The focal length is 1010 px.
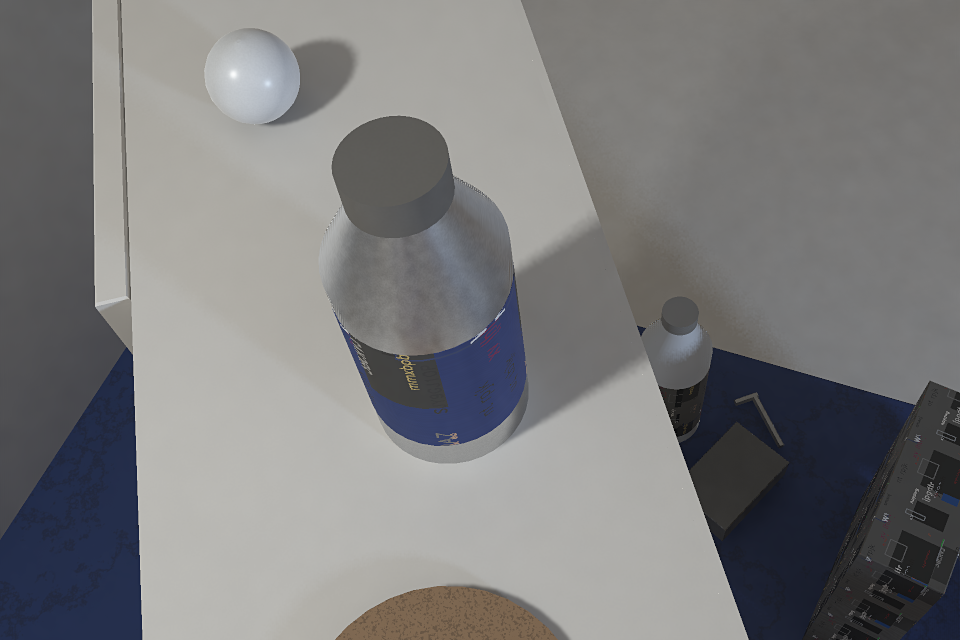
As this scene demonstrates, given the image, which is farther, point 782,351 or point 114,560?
point 782,351

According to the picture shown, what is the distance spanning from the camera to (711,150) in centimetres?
219.7

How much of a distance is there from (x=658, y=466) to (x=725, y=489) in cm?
61.0

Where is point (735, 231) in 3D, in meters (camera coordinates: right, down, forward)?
(0.526, -0.182, 2.079)

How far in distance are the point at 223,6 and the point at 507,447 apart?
0.273m

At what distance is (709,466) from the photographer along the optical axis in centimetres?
93.3

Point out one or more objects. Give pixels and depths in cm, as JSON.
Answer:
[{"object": "bottle", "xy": [680, 362], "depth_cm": 85.7}, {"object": "hex key", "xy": [762, 414], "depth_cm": 98.0}]

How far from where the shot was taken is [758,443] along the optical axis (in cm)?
94.0

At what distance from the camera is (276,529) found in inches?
13.49

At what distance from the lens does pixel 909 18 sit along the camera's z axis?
234.4cm

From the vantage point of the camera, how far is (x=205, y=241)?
0.412m

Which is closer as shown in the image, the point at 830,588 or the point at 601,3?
the point at 830,588

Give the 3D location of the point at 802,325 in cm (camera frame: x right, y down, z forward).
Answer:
(62.2, 1.1, 194.9)

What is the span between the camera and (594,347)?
0.367 m

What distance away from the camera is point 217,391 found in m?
0.374

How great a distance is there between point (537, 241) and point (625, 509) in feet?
0.375

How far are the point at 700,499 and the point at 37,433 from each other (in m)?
0.648

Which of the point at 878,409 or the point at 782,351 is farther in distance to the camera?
the point at 782,351
